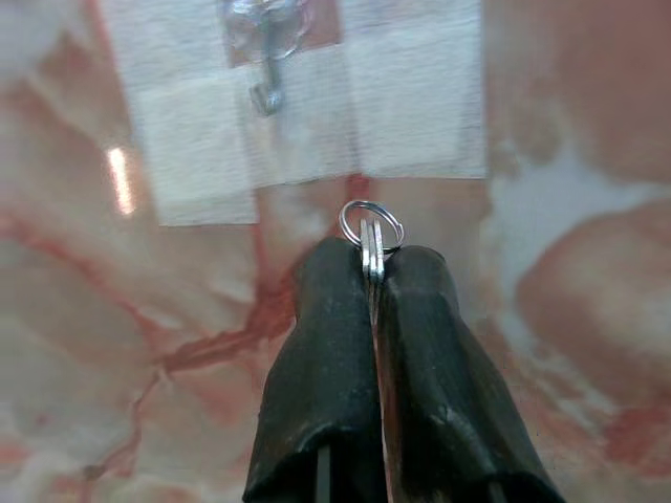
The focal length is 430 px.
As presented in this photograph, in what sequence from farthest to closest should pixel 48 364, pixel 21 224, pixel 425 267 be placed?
pixel 48 364 > pixel 21 224 > pixel 425 267

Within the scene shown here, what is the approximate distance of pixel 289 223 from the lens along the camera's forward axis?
0.119 meters

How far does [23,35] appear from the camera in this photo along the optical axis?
0.353 feet

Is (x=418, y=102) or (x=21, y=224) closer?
(x=418, y=102)

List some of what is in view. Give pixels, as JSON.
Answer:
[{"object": "small clear hook", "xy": [266, 47]}]

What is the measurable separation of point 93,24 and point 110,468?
163 millimetres

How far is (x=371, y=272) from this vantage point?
0.097 metres

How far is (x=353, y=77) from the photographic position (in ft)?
0.330

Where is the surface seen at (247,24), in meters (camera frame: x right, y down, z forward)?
(-0.021, -0.053, 0.099)

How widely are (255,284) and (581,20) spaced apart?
0.105m

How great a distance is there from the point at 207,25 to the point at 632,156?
0.346 feet

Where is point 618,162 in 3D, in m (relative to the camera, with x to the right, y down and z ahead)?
(0.067, -0.021, 0.100)

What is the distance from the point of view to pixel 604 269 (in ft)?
0.362

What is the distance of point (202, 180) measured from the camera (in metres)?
0.117

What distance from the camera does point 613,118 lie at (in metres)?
0.097

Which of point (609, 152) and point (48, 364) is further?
point (48, 364)

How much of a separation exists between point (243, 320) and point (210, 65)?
0.244 ft

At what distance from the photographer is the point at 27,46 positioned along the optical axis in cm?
10.9
